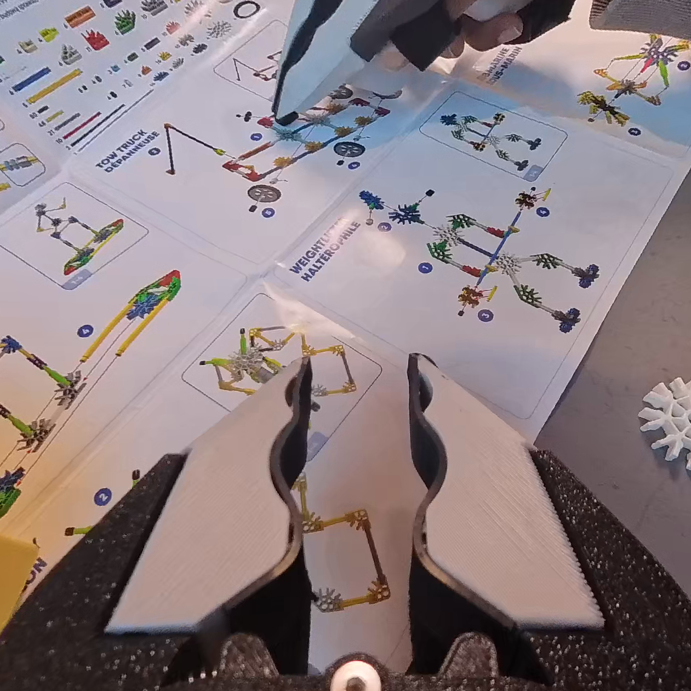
Of the spot at pixel (639, 469) and the spot at pixel (166, 49), the shallower in depth is the spot at pixel (639, 469).
The estimated depth of the spot at pixel (63, 581) from the camera is 0.066 metres.
The distance of the spot at pixel (212, 131) from the spot at pixel (26, 326) is about 0.154 metres.
